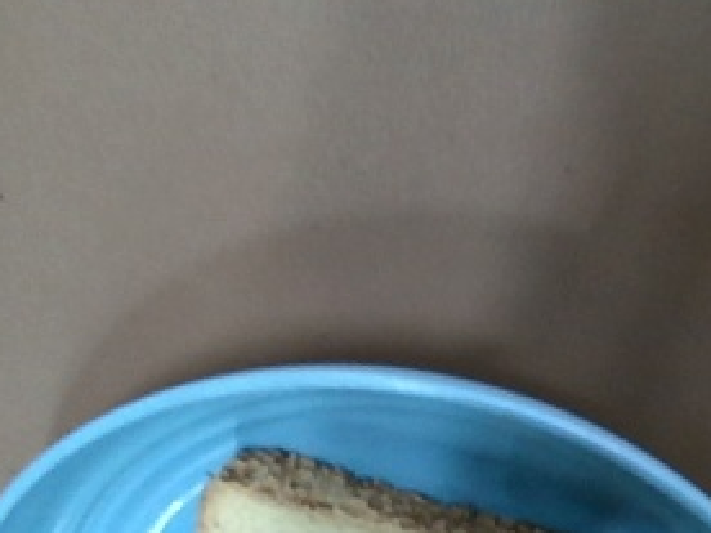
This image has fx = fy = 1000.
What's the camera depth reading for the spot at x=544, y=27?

around 16.8 cm

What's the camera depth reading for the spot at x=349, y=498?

around 19.9 cm

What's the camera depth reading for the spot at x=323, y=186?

around 19.1 cm

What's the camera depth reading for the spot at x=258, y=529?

around 20.3 cm

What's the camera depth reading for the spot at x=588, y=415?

around 19.3 cm

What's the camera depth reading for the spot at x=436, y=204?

around 18.6 cm

